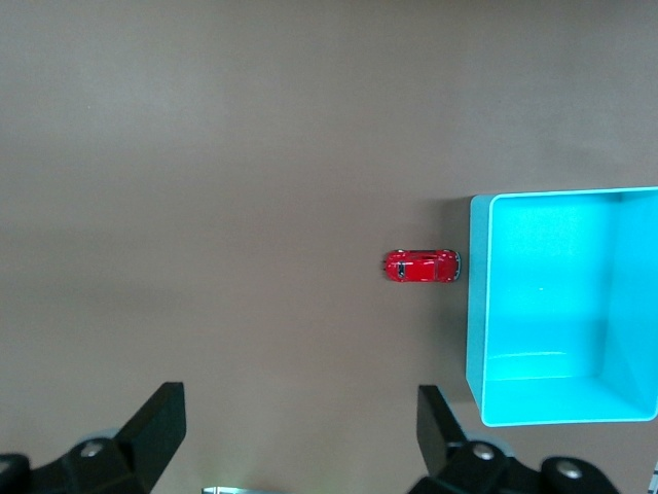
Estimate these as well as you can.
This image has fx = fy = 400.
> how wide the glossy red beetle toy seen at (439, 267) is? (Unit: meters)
Roughly 0.045 meters.
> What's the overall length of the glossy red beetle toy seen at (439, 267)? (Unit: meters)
Roughly 0.110 meters.
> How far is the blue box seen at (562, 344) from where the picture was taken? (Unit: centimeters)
Roughly 62.9 centimeters.
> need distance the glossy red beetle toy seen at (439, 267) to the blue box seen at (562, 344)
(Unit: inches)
Roughly 9.9 inches.
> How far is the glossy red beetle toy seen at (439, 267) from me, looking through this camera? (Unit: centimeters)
Roughly 57.7 centimeters.
